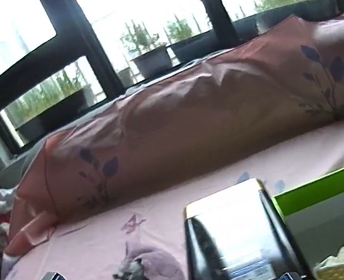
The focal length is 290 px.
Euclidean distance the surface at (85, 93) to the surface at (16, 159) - 1.6ft
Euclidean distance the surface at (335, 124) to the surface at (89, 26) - 3.6ft
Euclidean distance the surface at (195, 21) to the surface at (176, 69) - 0.8ft
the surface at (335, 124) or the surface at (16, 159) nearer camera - The surface at (335, 124)
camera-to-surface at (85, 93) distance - 4.6ft
